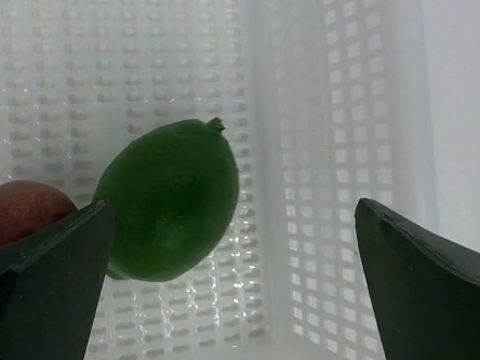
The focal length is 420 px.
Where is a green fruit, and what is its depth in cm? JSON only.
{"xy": [169, 200], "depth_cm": 18.0}
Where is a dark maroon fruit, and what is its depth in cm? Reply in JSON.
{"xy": [9, 223], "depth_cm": 18.2}
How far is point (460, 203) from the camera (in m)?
0.312
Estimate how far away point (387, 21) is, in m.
0.193
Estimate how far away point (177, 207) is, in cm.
18.1
